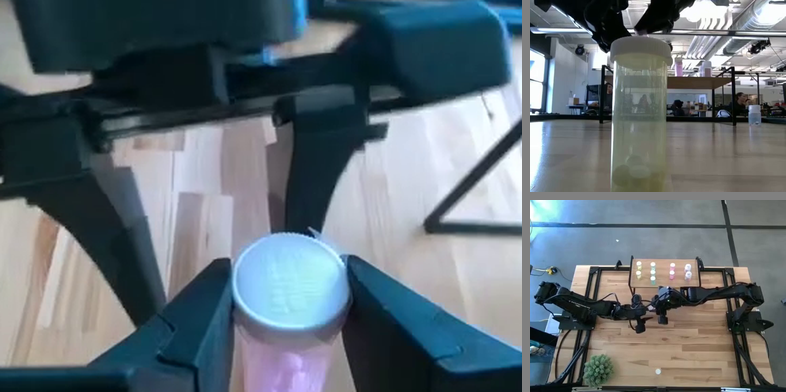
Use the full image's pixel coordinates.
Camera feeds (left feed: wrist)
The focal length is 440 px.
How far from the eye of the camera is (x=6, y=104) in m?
0.118

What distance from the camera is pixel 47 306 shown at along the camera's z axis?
0.300 m

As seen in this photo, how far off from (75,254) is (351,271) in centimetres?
27.6

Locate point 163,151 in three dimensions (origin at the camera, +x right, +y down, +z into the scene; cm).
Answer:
(-8.3, -3.8, 37.3)

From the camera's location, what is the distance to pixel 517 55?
0.480m

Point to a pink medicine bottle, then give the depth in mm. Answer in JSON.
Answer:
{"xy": [282, 349], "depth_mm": 95}

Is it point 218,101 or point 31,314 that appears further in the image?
point 31,314

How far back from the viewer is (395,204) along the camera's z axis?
0.372 metres

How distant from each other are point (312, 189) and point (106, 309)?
8.18 inches

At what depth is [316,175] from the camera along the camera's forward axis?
0.519 feet

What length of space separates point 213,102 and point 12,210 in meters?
0.270

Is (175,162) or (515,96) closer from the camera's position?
(175,162)

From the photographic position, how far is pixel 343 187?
1.228 ft

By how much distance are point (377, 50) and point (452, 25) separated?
0.022 meters

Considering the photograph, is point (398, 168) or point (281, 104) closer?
point (281, 104)

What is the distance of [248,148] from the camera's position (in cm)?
38.4

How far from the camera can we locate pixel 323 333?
3.57 inches

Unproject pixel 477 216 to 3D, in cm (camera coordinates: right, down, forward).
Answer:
(18.3, 1.7, 37.4)
